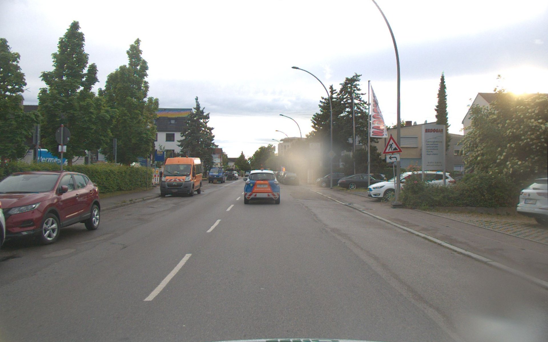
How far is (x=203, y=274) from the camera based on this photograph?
6.83 metres

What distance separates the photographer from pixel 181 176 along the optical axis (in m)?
29.3

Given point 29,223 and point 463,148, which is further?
point 463,148

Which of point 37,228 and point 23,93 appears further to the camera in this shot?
point 23,93

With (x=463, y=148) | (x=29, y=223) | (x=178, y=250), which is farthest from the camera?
(x=463, y=148)

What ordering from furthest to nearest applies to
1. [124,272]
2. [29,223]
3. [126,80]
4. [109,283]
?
1. [126,80]
2. [29,223]
3. [124,272]
4. [109,283]

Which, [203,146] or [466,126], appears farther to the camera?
[203,146]

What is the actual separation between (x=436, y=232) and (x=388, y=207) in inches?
296

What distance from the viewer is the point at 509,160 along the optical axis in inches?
766

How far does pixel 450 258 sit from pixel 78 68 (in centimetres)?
2128

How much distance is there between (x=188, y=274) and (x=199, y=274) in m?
0.16

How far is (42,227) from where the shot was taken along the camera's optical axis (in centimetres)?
996

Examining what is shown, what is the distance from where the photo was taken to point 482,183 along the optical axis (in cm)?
1880

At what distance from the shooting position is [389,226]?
43.4ft

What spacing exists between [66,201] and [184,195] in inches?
737

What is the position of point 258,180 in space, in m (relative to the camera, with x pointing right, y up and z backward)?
(-0.90, -0.53, -21.02)

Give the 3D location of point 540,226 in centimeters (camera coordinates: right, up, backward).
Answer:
(731, -155, -1284)

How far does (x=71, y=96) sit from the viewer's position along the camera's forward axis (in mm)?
23439

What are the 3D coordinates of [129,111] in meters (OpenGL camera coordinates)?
(-10.59, 3.84, -32.66)

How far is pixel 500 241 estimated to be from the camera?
1009 centimetres

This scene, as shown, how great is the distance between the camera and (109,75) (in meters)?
33.4

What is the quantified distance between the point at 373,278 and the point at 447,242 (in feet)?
13.3

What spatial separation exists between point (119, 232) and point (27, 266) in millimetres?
4363
